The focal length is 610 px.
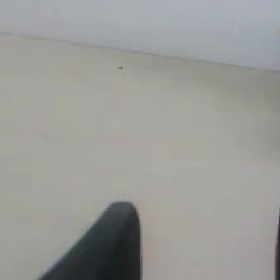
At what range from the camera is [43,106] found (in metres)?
0.557

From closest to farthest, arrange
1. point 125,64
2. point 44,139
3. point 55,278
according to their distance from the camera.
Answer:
point 55,278 < point 44,139 < point 125,64

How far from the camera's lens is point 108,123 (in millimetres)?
542

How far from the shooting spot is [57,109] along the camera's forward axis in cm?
55.5

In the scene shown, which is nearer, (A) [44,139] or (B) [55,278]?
(B) [55,278]

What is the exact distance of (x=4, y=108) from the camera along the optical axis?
54.7 centimetres

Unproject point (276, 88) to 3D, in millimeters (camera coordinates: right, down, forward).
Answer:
(148, -56, 655)

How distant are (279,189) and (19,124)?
220 millimetres

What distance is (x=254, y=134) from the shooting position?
0.555 meters

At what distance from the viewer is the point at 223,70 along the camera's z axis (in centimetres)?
67.8

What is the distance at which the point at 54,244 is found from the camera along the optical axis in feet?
1.325

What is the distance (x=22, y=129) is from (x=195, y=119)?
15.4cm

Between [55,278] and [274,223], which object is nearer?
[55,278]

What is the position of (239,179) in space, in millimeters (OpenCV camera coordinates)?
(79, 32, 487)

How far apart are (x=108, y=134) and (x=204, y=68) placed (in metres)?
0.197

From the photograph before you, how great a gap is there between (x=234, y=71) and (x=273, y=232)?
0.283 m

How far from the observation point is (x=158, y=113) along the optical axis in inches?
22.42

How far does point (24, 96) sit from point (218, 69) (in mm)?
224

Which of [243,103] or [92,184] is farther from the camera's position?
[243,103]

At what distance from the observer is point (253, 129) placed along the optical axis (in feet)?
1.851

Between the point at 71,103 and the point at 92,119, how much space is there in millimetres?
33

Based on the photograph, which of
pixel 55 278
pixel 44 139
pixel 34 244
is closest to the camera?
pixel 55 278

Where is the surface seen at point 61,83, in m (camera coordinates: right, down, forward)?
(-0.074, -0.055, 0.601)
